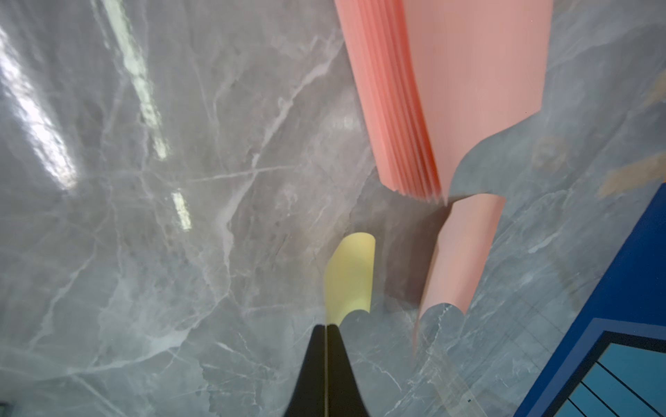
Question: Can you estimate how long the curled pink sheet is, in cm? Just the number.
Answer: 7.3

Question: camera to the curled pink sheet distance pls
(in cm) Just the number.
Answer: 13.9

